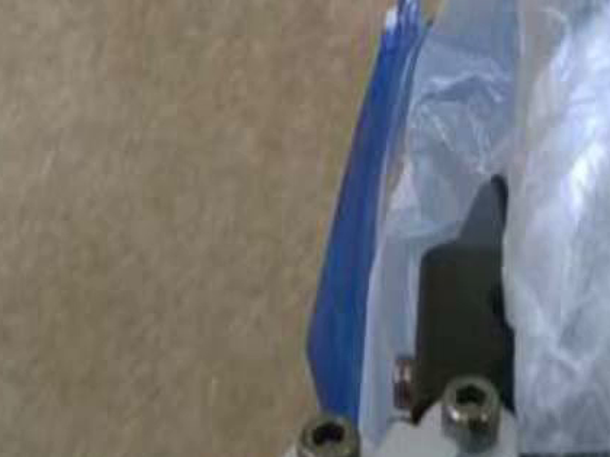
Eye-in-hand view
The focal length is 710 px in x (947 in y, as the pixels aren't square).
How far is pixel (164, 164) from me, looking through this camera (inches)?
18
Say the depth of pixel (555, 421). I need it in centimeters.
9
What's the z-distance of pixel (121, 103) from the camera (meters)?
0.47
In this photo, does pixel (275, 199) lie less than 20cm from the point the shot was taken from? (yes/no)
No
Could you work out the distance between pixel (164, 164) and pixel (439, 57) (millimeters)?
312
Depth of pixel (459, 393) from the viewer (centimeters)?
10
